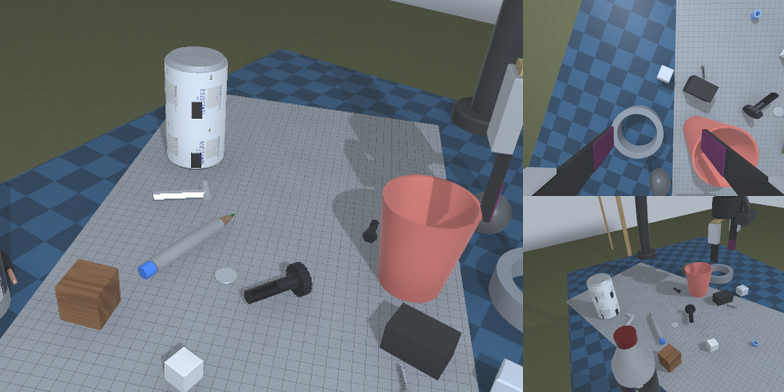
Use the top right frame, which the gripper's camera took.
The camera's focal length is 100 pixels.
the block seen at x=700, y=88 range from camera ... 18 centimetres.
the cube seen at x=665, y=74 camera range ... 18 centimetres.
more distant: the cup seen at x=725, y=135 or the bolt seen at x=703, y=70 ... The bolt.
real distance the bolt seen at x=703, y=70 to the block seen at x=700, y=88 ... 4 centimetres.
